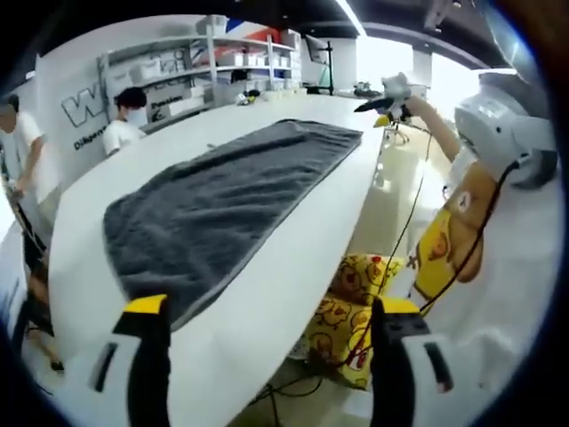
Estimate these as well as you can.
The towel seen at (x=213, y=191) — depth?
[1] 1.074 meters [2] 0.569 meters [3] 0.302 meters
3
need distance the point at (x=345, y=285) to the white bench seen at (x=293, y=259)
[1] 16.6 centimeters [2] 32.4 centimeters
2
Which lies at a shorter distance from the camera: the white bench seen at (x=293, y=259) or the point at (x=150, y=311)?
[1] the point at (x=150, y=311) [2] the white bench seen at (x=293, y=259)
1
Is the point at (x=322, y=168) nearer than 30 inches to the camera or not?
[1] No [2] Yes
2
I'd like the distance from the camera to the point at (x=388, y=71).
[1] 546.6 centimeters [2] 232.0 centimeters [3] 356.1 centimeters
3
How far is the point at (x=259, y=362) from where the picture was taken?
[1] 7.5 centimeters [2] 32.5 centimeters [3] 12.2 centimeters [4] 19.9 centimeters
3
